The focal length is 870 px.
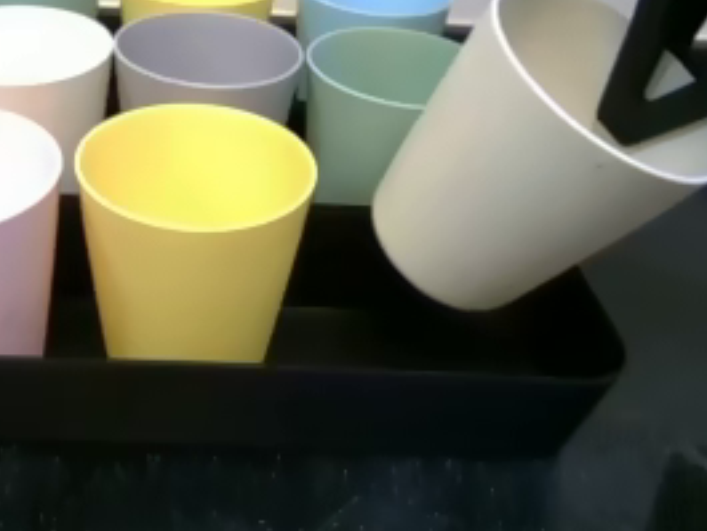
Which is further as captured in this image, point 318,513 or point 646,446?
point 646,446

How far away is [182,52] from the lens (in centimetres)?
38.3

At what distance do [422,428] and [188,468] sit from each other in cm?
8.0

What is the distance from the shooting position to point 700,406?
0.359 metres

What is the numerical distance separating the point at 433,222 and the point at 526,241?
0.030 meters

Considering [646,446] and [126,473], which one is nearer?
[126,473]

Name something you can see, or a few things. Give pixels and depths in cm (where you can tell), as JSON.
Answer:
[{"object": "cream cup", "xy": [532, 150], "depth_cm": 25.5}, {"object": "yellow cup", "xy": [193, 230]}]

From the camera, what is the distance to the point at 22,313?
0.852 ft

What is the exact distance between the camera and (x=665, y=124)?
264 millimetres

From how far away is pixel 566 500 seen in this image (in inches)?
12.20

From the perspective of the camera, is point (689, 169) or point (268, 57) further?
point (268, 57)

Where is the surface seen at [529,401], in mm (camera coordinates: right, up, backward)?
(55, -44, -297)

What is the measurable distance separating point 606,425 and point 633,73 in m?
0.141

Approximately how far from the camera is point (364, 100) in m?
0.338

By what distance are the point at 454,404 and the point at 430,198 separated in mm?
67

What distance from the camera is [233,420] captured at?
0.937 ft

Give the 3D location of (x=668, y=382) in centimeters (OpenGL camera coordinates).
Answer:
(12.0, -4.5, -36.8)

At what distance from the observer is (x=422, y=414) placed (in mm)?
295
